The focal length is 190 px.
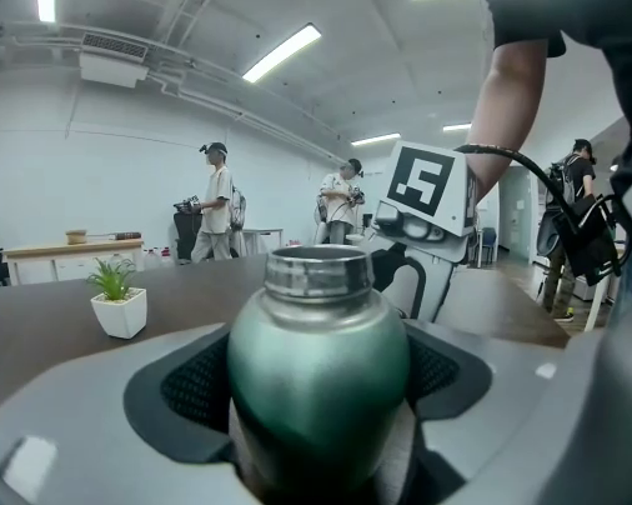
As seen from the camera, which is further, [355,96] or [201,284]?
[355,96]

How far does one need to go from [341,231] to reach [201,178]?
8.546 feet

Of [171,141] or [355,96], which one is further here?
[355,96]

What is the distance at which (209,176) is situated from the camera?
295.6cm

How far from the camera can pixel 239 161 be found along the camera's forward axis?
3364 millimetres

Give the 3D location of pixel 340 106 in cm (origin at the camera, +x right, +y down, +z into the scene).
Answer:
(59.7, -358.9, 384.6)

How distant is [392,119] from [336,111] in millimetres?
1584

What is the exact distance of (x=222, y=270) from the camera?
0.49m

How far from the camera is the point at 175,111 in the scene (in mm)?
2194

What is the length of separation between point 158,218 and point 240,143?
2.12 m

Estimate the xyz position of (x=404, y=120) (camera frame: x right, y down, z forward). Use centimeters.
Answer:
(243.9, -359.9, 416.1)

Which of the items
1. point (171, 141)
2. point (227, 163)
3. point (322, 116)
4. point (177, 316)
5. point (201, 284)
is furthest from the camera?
point (322, 116)

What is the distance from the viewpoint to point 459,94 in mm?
2687

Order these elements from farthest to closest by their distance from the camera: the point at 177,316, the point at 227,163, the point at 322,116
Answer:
the point at 322,116 → the point at 227,163 → the point at 177,316

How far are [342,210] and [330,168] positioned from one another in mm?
4250

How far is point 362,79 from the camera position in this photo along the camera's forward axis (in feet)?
9.20

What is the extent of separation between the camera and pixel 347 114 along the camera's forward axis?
13.726 feet

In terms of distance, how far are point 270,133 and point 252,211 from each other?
1747 mm

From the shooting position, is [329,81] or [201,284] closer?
[201,284]

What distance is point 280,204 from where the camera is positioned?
14.377 feet

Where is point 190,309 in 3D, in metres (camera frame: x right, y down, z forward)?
(-0.193, 0.091, 0.258)

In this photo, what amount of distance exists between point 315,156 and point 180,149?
3704 millimetres

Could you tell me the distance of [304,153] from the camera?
4763 mm
